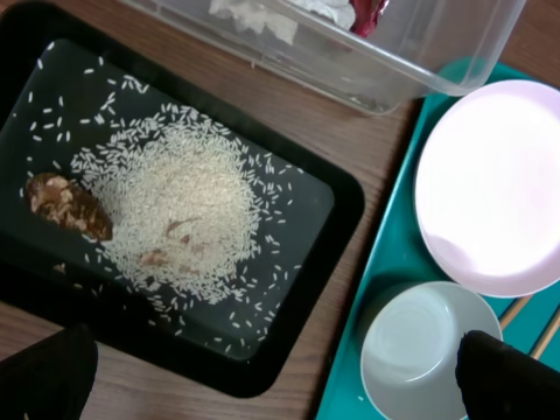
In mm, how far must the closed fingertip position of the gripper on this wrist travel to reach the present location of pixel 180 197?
214

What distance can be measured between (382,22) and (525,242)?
23.6 centimetres

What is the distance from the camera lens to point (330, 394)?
32.7cm

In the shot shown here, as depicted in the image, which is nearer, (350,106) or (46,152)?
(46,152)

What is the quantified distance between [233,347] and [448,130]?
0.26m

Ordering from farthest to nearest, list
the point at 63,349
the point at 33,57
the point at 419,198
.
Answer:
the point at 419,198
the point at 33,57
the point at 63,349

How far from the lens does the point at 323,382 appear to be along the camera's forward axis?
332 millimetres

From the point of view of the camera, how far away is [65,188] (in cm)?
25.9

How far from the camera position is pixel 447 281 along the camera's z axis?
30.9 cm

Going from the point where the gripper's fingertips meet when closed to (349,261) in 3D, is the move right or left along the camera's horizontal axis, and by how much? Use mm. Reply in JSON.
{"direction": "right", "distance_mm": 61}

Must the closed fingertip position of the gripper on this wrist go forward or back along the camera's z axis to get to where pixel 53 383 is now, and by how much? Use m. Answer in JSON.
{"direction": "back", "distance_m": 0.018}

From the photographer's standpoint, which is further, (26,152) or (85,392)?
(26,152)

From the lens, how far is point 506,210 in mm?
343

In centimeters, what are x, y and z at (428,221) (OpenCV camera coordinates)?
(12.9, 1.0, 32.8)

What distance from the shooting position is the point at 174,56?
287 millimetres

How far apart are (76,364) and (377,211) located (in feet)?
0.91

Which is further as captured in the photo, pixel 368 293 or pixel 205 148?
pixel 368 293

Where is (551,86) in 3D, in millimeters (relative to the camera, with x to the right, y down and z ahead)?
(232, -105, 321)

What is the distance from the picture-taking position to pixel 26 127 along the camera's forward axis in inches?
10.67

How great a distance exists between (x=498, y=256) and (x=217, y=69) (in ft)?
0.97

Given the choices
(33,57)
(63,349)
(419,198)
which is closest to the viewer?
(63,349)

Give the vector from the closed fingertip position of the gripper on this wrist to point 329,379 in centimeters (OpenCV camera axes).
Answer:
(4.3, 11.0, 22.6)

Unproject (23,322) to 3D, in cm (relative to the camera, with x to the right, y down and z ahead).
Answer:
(-19.3, 8.5, 28.2)

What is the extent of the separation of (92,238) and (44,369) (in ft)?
0.76

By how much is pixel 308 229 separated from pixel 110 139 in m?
0.17

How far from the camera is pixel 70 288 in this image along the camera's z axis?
28.6cm

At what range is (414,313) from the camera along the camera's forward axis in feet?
1.09
